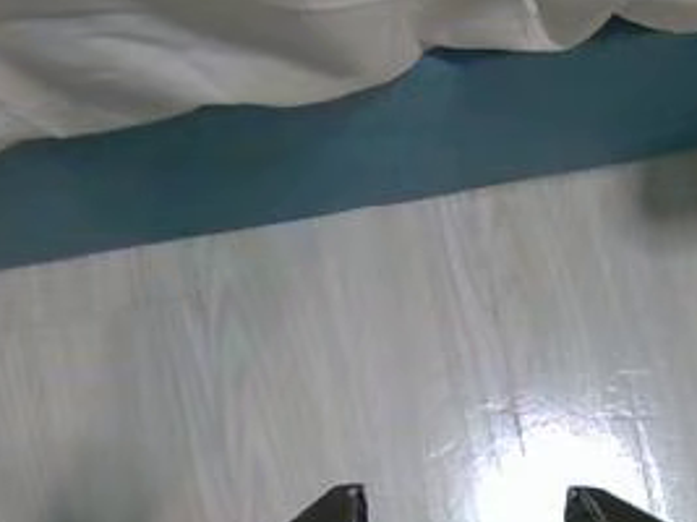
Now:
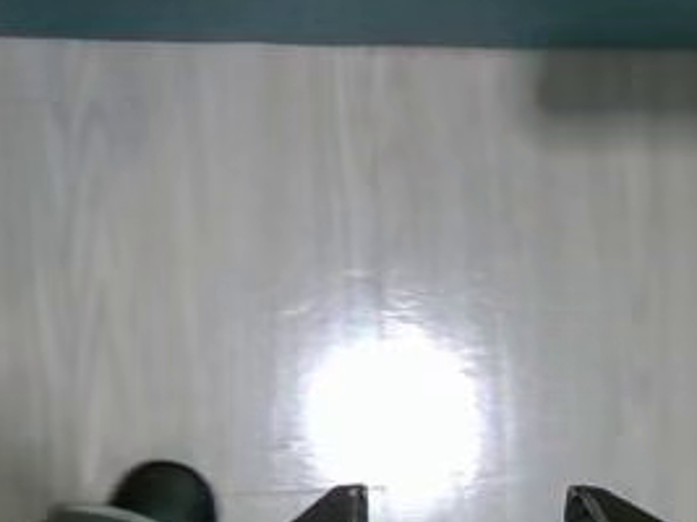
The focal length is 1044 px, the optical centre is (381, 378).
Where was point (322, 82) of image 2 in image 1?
[432, 232]
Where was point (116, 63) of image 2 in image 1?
[241, 251]
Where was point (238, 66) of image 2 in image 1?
[352, 232]
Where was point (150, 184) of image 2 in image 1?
[287, 355]
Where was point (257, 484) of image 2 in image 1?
out of view
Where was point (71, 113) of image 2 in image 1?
[208, 303]
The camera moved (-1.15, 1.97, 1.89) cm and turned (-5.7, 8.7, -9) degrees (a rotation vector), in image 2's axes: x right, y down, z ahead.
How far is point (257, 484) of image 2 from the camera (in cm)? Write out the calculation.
Same point in image 1: out of view, so can't triangulate
Depth by eye ~ 62.1 cm
